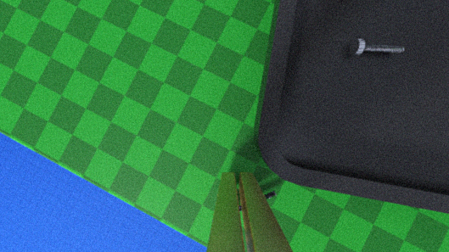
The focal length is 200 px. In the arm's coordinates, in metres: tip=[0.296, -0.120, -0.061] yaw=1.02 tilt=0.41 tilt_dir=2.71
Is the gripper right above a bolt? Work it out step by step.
Bolt: at (361, 47)
Where the gripper would land: (236, 178)
Offset right in the image ≈ 0.054 m
Offset up in the image ≈ 0.061 m
Image right, in the arm's axes = (cos(yaw), sin(yaw)) = (cos(1.02), sin(1.02)) = (0.523, 0.852)
Image up, in the arm's axes = (-sin(yaw), cos(yaw)) = (-0.852, 0.523)
Move = offset right * image right + offset up * image up = 0.054 * (0.523, 0.852) + 0.061 * (-0.852, 0.523) = (-0.024, 0.078) m
Goal = tip + move = (0.296, -0.120) + (-0.024, 0.078) = (0.272, -0.042) m
Length of the move = sqrt((-0.024)^2 + 0.078^2) = 0.082 m
Lined up (within 0.02 m)? 0.082 >= 0.02, so no
